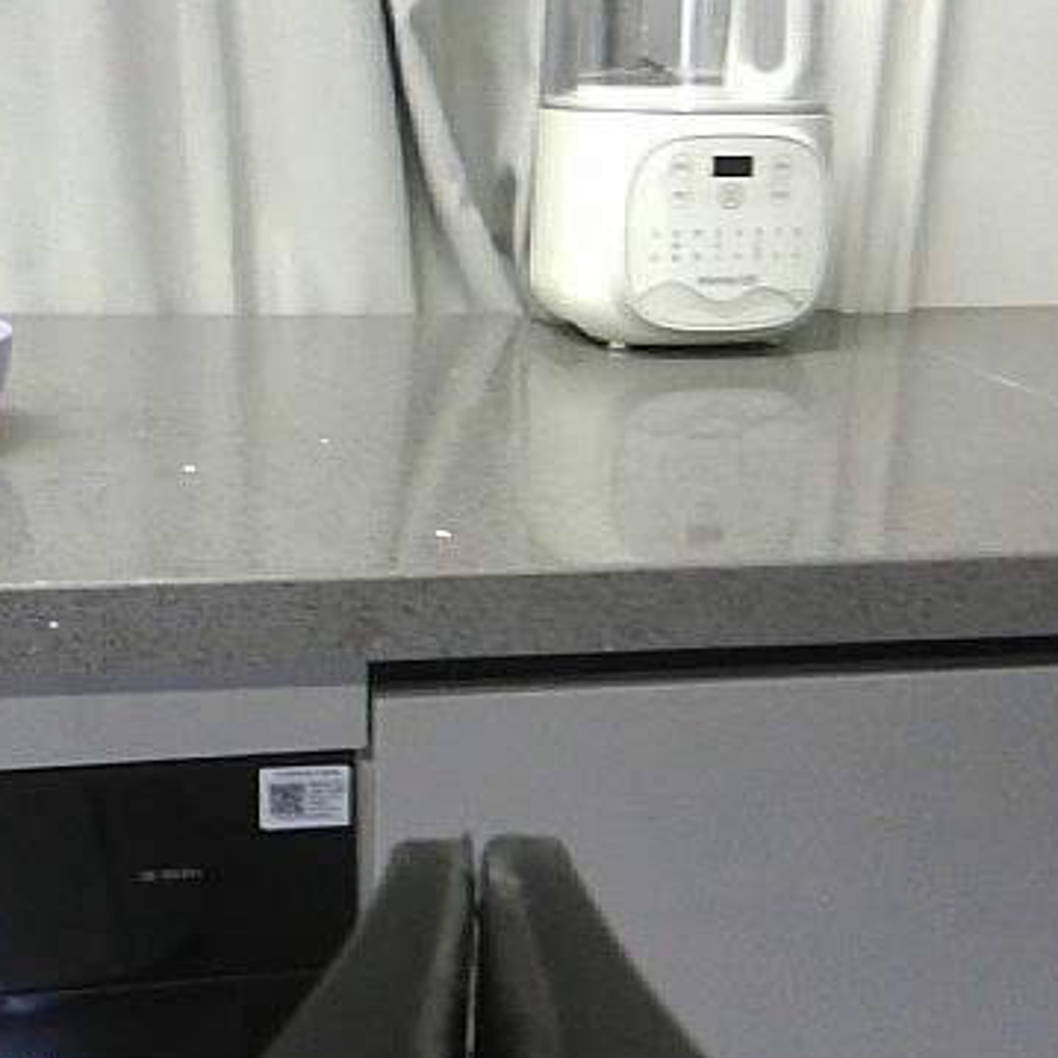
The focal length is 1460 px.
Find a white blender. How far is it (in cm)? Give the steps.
Pixel: (682, 125)
Edges: (537, 132), (826, 132)
Span in pixels = 826 − 537 = 289 px
True span ≈ 20.4 cm
Depth = focal length × true span ÷ span in pixels = 1460 × 20.4 ÷ 289 = 103.1 cm
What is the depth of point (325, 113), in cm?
115.1
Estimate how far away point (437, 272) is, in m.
1.214
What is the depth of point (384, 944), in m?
0.100
